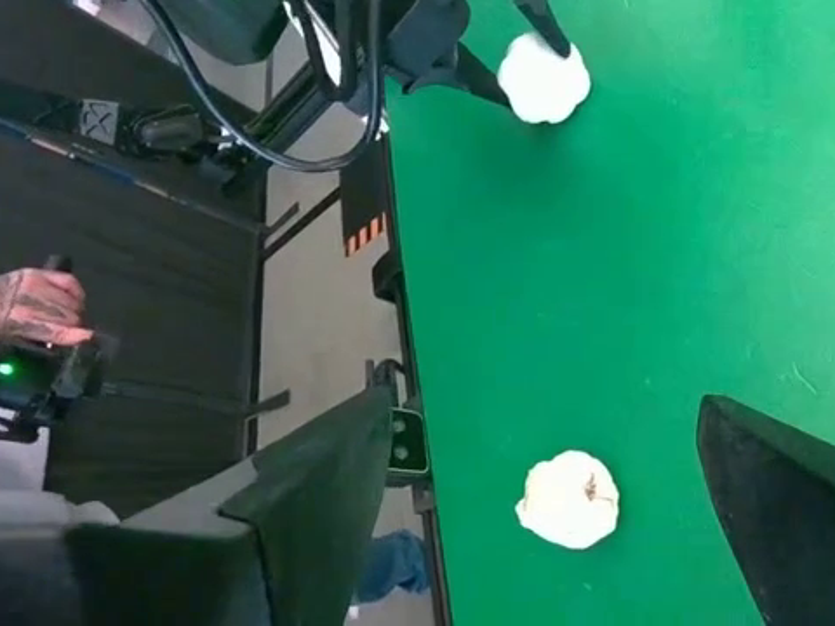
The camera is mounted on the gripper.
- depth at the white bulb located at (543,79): 36.0 centimetres
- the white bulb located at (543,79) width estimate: 5.3 centimetres
